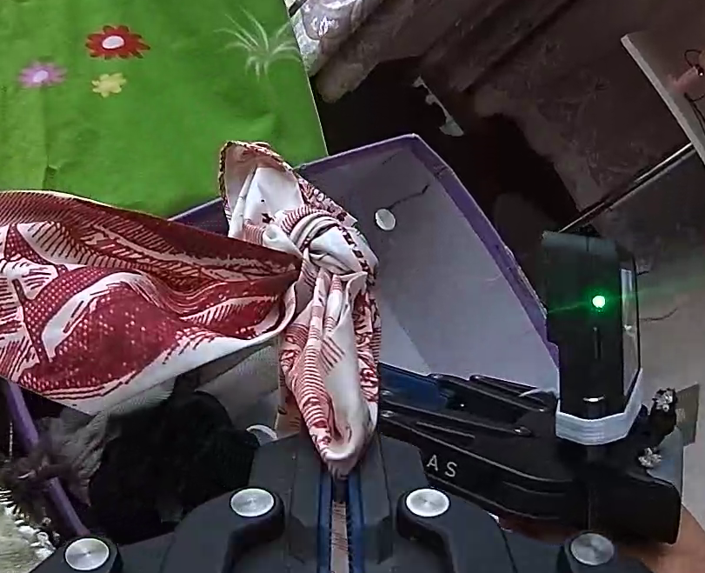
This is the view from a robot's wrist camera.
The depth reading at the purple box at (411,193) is 0.39 metres.
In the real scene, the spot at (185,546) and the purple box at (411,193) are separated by 0.35 metres, point to point.
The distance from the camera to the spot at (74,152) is 0.21 metres.
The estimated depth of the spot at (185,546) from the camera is 0.07 metres.
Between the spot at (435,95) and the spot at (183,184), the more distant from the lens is the spot at (435,95).
